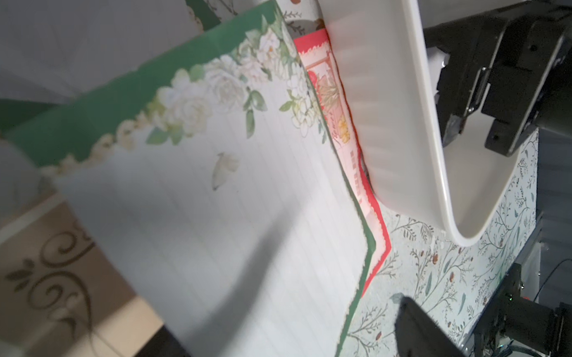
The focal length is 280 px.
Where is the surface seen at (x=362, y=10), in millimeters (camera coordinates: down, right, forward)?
(-76, 37, 127)

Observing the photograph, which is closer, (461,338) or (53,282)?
(53,282)

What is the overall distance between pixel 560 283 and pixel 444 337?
85.9cm

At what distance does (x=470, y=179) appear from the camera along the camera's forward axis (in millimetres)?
230

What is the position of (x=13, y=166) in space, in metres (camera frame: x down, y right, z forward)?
(-0.004, -0.078, 0.083)

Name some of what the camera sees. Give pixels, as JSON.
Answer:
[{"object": "green-bordered floral sheet", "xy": [245, 214]}]

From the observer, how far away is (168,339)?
0.079m

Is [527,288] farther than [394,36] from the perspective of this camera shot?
Yes

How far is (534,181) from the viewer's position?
0.535m

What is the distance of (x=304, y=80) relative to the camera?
0.439 ft

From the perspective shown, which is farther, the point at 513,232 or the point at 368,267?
the point at 513,232

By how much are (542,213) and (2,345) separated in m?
0.870

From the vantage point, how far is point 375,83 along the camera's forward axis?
0.472ft

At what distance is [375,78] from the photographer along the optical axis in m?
0.141

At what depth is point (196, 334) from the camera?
0.093 meters

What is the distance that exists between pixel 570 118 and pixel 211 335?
0.635 ft

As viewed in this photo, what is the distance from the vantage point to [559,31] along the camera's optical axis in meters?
0.124

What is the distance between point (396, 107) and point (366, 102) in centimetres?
2.2
